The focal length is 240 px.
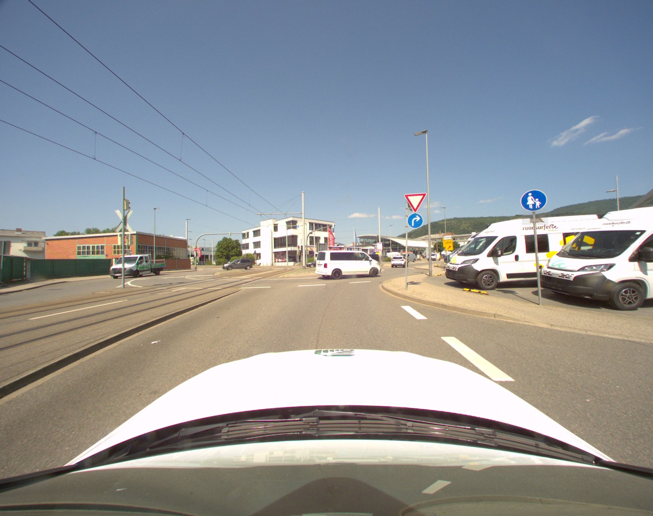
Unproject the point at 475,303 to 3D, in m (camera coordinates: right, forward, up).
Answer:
(4.19, 7.12, -1.35)

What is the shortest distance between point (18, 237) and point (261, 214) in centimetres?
6997

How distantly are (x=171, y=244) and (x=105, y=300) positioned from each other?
38.6 meters

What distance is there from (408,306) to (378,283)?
6.95 meters

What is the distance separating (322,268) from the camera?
635 inches

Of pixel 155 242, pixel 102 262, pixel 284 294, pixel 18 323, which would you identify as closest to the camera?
pixel 18 323

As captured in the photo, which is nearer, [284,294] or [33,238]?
[284,294]

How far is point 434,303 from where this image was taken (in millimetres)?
7375

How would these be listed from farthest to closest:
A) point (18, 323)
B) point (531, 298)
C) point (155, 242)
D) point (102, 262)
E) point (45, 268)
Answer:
point (155, 242), point (102, 262), point (45, 268), point (531, 298), point (18, 323)

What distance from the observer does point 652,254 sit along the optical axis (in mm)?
5900

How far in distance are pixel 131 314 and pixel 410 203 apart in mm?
9879

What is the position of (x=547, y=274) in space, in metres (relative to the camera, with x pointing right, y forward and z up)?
(6.59, 7.44, -0.53)

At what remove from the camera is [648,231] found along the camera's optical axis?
6.16 meters

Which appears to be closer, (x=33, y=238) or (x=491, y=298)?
(x=491, y=298)

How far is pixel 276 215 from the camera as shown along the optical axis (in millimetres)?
31554

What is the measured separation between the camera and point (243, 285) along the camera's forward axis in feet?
48.2

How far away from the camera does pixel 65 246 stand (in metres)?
34.9

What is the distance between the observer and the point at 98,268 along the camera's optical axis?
27.9 metres

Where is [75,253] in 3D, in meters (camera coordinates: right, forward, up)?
(-36.38, 34.76, 0.48)

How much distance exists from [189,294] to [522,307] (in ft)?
39.7

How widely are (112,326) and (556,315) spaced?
10224mm

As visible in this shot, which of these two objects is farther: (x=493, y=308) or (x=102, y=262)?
(x=102, y=262)

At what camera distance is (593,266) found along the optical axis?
6.46m
